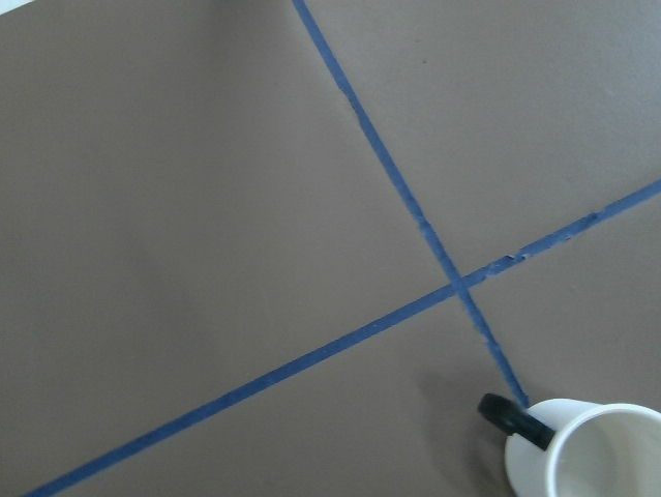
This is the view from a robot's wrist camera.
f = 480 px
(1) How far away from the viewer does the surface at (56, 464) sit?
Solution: 358 mm
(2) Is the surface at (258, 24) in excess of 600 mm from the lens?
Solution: no
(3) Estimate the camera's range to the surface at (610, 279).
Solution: 381 mm
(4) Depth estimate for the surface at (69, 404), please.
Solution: 367 mm
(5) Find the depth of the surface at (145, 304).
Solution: 382 mm
